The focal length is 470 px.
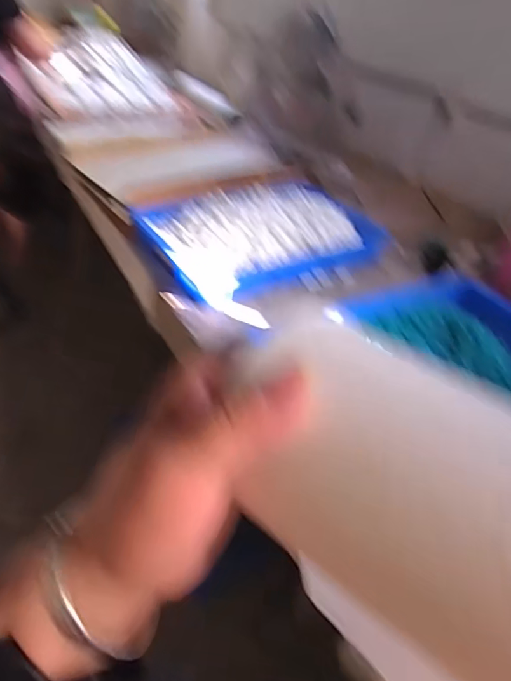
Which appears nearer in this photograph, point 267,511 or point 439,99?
point 267,511

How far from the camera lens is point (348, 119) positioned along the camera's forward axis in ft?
5.305

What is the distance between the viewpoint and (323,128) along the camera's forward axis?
1.666m

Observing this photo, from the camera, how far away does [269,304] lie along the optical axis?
1095 millimetres

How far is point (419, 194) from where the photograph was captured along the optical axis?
64.16 inches

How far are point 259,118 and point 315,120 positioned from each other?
310mm

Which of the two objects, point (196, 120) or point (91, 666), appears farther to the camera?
point (196, 120)

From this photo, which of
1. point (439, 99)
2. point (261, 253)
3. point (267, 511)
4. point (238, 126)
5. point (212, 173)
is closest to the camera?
point (267, 511)

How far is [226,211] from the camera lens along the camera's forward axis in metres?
1.095

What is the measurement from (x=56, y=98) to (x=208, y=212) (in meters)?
1.291

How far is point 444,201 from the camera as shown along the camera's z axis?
158.6 centimetres

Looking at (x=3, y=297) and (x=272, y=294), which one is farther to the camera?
(x=3, y=297)

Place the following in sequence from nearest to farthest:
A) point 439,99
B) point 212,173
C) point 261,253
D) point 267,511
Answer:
point 267,511
point 261,253
point 212,173
point 439,99

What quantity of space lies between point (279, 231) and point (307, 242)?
70mm

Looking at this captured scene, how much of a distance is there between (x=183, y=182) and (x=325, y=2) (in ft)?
2.488

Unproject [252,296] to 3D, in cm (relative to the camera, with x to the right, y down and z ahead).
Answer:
(-0.8, -10.1, 106.4)

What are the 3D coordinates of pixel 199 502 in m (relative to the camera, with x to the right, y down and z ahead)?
(-0.018, 0.052, 0.149)

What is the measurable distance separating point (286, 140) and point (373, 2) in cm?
51.4

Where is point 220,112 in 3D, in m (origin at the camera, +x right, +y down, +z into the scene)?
(-0.148, -0.956, 1.949)

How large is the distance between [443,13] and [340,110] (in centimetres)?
39.9

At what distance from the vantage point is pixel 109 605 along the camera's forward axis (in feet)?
0.562

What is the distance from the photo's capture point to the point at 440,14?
1350mm

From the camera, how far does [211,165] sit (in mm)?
1415
